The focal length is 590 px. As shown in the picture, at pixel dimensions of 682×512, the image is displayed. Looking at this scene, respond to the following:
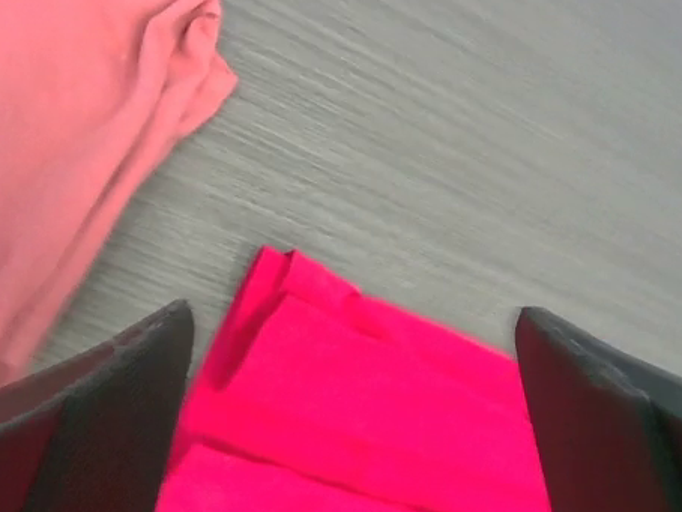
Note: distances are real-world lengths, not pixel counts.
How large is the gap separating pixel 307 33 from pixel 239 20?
0.127 feet

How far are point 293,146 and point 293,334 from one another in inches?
3.97

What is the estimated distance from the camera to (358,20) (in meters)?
0.35

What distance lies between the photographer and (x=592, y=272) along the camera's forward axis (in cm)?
37.9

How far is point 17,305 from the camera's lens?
232 mm

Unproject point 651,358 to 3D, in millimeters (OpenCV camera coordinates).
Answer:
(208, 68, 383)

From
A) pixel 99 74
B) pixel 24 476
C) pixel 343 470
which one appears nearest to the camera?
pixel 24 476

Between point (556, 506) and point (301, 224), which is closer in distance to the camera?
point (556, 506)

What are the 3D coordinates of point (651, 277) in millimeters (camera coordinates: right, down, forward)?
(217, 15, 399)

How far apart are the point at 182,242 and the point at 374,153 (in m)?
0.12

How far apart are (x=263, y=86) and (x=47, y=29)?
0.10 meters

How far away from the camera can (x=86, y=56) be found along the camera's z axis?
26.1cm

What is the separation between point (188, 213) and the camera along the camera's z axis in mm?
288

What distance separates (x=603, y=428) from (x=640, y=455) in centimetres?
1.3

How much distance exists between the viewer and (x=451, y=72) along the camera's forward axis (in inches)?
14.57

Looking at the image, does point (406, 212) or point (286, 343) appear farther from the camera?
point (406, 212)

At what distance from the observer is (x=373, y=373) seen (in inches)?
11.89

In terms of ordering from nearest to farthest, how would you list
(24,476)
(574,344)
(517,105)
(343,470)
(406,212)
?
(24,476) < (574,344) < (343,470) < (406,212) < (517,105)

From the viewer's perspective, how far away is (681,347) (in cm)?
39.6

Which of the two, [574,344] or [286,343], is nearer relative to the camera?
[574,344]

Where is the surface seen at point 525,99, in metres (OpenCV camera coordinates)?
(0.124, -0.105, 0.389)

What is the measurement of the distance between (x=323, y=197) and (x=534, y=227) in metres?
0.14

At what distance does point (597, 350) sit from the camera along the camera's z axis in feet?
0.35
